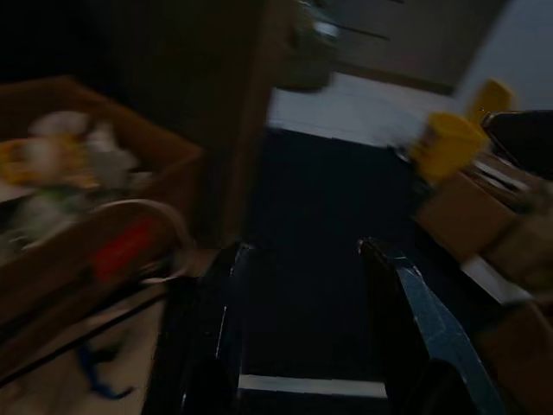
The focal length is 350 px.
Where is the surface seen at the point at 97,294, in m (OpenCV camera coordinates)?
(-0.241, 0.118, 0.465)

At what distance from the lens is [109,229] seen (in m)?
0.418

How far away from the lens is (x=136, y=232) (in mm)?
472

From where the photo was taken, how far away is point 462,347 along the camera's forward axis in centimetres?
6.6

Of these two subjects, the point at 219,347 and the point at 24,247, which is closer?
the point at 219,347

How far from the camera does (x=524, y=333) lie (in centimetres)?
77.7

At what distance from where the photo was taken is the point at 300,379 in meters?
0.804

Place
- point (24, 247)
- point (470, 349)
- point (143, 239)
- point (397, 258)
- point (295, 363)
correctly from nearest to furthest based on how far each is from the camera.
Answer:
point (470, 349) → point (397, 258) → point (24, 247) → point (143, 239) → point (295, 363)

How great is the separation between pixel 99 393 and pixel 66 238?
497mm

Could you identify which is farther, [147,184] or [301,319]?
[301,319]

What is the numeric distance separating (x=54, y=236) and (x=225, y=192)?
54.5 cm

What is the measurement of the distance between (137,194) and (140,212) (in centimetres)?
3.7

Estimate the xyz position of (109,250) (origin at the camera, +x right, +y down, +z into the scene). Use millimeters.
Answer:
(-212, 56, 439)

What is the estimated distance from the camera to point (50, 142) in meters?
0.425

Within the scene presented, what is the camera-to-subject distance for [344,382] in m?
0.821

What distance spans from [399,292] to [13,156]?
0.465m

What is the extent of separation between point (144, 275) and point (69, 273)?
150 millimetres

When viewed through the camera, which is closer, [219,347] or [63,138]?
[219,347]

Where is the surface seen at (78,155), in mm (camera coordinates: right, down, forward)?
(-253, -63, 441)

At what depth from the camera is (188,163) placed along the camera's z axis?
0.499 m

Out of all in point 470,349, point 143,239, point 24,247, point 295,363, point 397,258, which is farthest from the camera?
point 295,363

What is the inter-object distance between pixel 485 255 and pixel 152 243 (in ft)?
3.268

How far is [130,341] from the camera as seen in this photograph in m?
0.785
